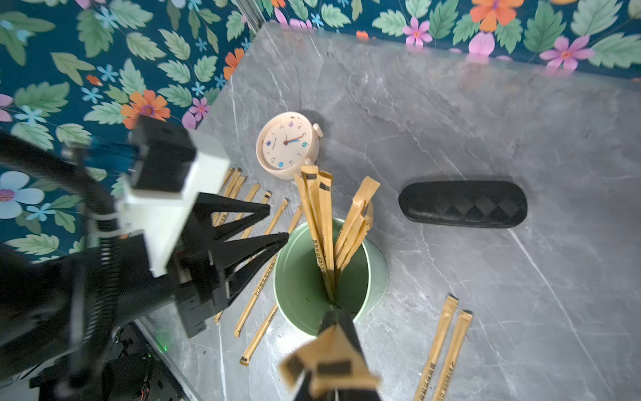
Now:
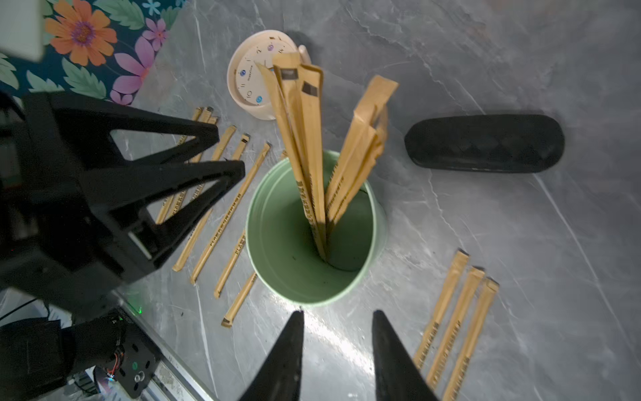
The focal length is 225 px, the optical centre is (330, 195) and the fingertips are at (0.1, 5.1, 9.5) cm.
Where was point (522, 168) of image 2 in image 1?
[496, 225]
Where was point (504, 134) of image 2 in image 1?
[478, 197]
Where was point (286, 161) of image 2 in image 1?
[305, 224]
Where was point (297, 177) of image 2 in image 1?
[313, 237]
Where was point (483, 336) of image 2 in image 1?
[475, 377]
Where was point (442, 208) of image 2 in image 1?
[433, 256]
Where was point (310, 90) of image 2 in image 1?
[325, 187]
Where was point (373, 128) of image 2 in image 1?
[362, 216]
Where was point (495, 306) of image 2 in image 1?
[484, 348]
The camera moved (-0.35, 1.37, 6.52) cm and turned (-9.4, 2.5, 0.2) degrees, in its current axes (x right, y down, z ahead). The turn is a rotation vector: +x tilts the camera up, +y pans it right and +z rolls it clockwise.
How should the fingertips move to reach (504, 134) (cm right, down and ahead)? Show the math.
In image 1: (478, 197)
Lens distortion: small
With the camera's turn undone = (478, 197) rotated by (9.4, -2.5, -0.2) degrees = (466, 160)
Disparity in x = 466 - 504 = -38 px
Pixels from centre = 466 - 330 = 136 px
Depth = (focal length * move right - pixels from centre * move ahead) / disparity = (225 * (-0.35) - 136 * 6.52) / (-38) = (-78.75 - 886.72) / (-38) = -965.47 / (-38) = 25.4 cm
Right of the camera ~ 19.7 cm
Down from the camera ~ -6.4 cm
Offset = (right, down, depth) - fingertips = (19.7, -6.4, 25.4) - (0.1, 5.1, 9.5) = (19.6, -11.5, 15.9) cm
Would the fingertips close on that exact spot? no
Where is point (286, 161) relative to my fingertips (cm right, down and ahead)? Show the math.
In image 1: (305, 224)
Lens distortion: small, but non-square pixels can throw off triangulation
Depth by eye ~ 17.5 cm
Right of the camera = (x - centre x) * depth / focal length = (286 - 330) * 17.5 / 225 = -3.4 cm
Down from the camera = (y - centre y) * depth / focal length = (161 - 195) * 17.5 / 225 = -2.6 cm
Offset = (right, down, depth) - fingertips = (-3.4, -2.6, 17.5) - (0.1, 5.1, 9.5) = (-3.5, -7.7, 8.0) cm
Would the fingertips close on that exact spot? no
